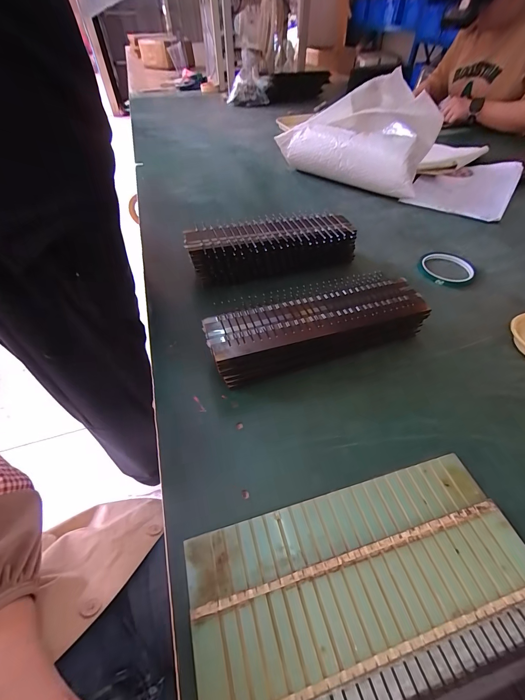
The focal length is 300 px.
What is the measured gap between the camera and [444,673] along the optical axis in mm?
197

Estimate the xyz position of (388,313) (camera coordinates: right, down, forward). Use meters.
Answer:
(0.151, -0.043, 0.353)

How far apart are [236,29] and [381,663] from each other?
2186mm

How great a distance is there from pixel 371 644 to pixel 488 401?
27.2 centimetres

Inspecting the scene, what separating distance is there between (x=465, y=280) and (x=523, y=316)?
10.8 cm

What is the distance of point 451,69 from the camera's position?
1103 millimetres

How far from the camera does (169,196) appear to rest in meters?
0.72

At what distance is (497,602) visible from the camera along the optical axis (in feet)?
0.71

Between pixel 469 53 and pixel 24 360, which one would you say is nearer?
pixel 24 360

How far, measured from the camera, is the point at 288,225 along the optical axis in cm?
48.4

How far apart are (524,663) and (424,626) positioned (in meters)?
0.06

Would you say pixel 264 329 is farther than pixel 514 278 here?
No

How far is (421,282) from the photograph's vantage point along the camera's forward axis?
19.62 inches

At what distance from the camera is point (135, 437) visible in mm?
714

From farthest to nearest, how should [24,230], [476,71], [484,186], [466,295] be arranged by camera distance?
[476,71] → [484,186] → [466,295] → [24,230]

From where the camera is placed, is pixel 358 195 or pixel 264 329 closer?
pixel 264 329

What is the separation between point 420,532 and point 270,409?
0.17 metres

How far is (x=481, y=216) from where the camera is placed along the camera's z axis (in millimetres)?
637

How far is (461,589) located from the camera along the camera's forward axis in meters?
0.22

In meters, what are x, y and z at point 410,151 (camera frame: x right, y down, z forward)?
(0.319, -0.428, 0.638)

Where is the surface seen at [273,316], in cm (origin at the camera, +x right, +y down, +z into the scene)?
(1.3, -3.9, 34.5)

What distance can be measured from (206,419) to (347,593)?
195 millimetres

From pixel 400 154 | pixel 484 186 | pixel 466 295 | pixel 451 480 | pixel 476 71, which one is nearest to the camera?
pixel 451 480
